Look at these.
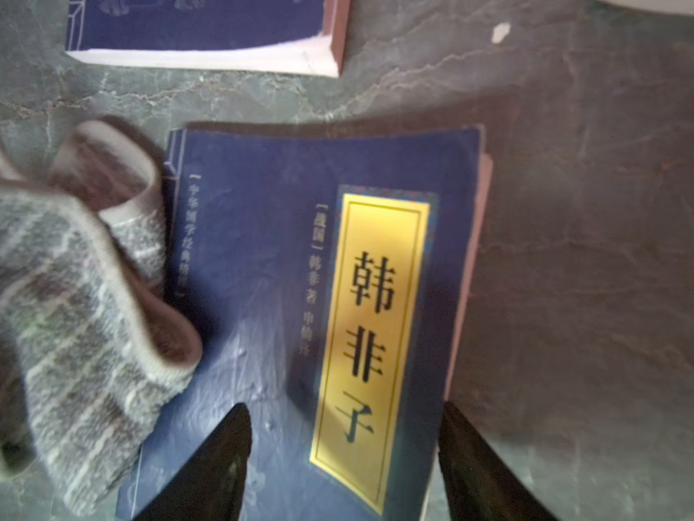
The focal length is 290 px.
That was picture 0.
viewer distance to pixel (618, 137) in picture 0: 4.1 inches.
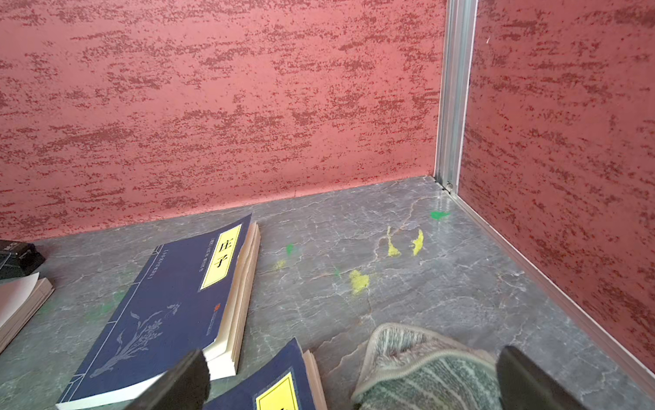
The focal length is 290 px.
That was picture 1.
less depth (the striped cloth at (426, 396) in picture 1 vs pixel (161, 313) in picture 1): The striped cloth at (426, 396) in picture 1.
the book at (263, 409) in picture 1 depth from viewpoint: 7.8 inches.
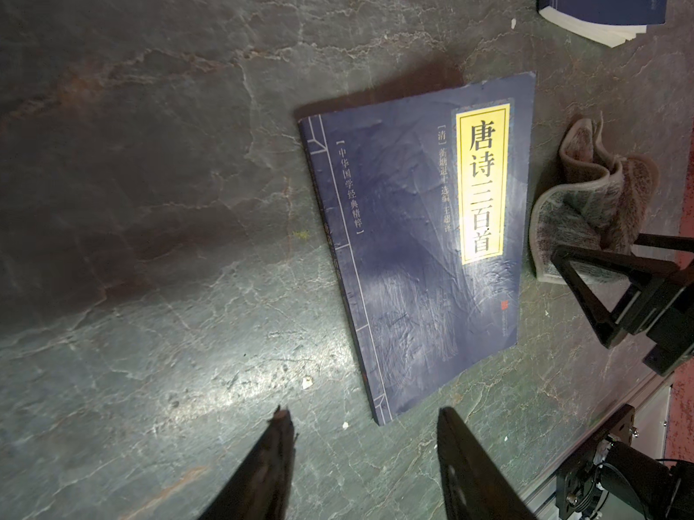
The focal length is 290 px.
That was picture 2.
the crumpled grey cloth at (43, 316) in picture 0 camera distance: 4.5 inches.
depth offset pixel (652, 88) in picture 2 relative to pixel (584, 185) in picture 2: 4.2 inches.
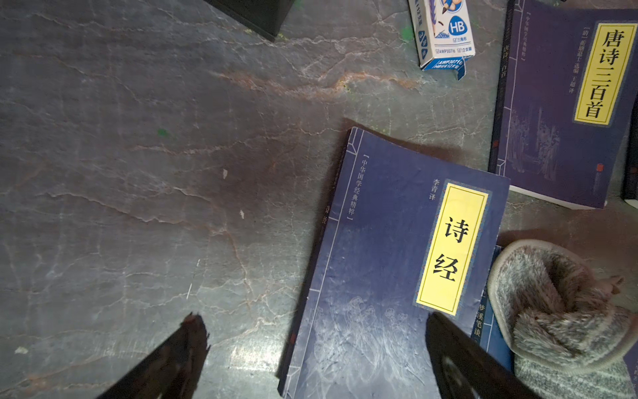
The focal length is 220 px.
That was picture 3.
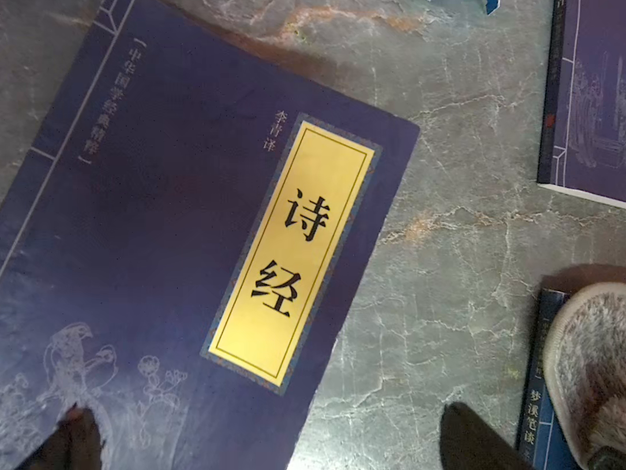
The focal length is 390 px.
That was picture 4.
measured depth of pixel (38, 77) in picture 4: 5.2 inches.
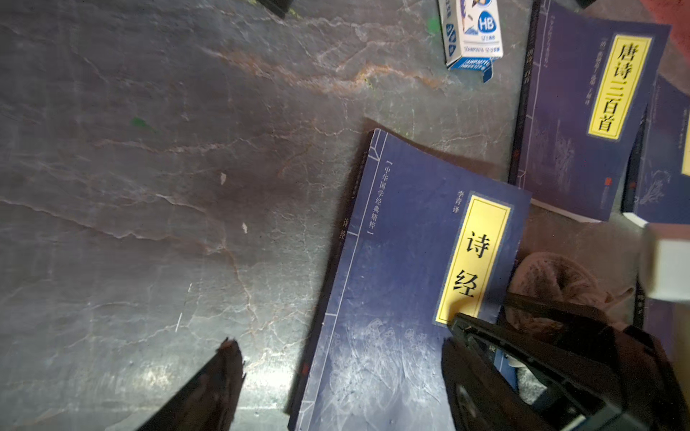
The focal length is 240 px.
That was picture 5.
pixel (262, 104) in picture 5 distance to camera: 5.8 inches.
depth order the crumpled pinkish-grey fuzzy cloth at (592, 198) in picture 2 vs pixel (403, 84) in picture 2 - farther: The crumpled pinkish-grey fuzzy cloth at (592, 198) in picture 2.
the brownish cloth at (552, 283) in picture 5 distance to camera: 8.6 inches.
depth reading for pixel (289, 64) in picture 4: 6.9 inches.
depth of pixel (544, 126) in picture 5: 9.3 inches.
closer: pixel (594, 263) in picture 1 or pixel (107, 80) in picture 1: Pixel (594, 263) in picture 1.
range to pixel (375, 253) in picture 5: 6.5 inches.
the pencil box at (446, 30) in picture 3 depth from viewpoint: 7.7 inches.
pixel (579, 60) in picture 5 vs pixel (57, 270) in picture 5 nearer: Pixel (57, 270) in picture 5.
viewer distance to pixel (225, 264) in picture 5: 5.5 inches.
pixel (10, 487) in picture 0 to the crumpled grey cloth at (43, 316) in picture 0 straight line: 4.6 inches.
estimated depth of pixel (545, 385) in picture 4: 9.4 inches.
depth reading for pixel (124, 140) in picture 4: 5.3 inches.
